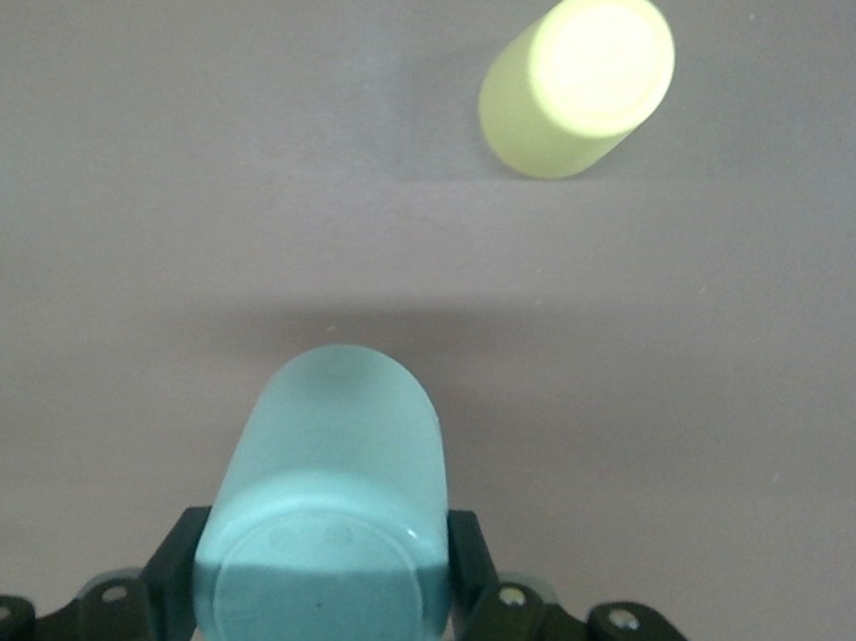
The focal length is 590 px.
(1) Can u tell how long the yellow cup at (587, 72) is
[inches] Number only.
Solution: 3.8
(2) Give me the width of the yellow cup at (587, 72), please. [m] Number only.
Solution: 0.057
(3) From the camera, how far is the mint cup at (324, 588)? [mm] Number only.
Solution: 118
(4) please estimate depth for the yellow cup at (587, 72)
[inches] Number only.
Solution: 8.9
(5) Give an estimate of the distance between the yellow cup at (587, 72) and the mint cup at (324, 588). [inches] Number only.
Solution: 8.2
